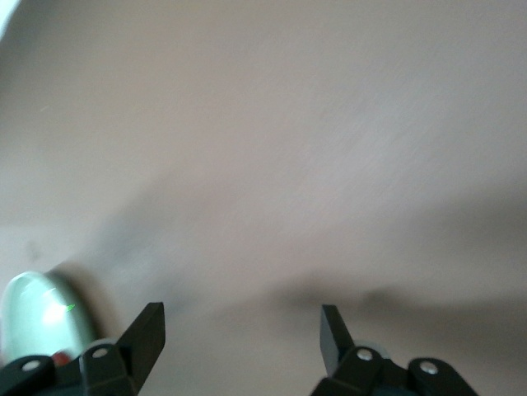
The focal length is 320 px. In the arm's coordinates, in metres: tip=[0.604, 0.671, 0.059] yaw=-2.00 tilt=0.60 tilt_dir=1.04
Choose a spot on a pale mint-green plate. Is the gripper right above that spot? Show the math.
Pale mint-green plate: at (46, 321)
Spot straight below the gripper: (301, 282)
Error right in the image ≈ -0.388 m
Error up in the image ≈ -0.120 m
Image right, in the arm's axes = (cos(yaw), sin(yaw)) = (cos(-2.00), sin(-2.00)) = (-0.416, -0.909)
Image up, in the arm's axes = (-sin(yaw), cos(yaw)) = (0.909, -0.416)
Move = error right × image right + error up × image up = -0.388 × (-0.416, -0.909) + (-0.120) × (0.909, -0.416) = (0.052, 0.403) m
Goal = tip + move = (0.604, 0.671) + (0.052, 0.403) = (0.656, 1.074) m
Distance to move = √(0.052² + 0.403²) = 0.406 m
Lined up (within 0.02 m)? 0.406 ≥ 0.02, so no
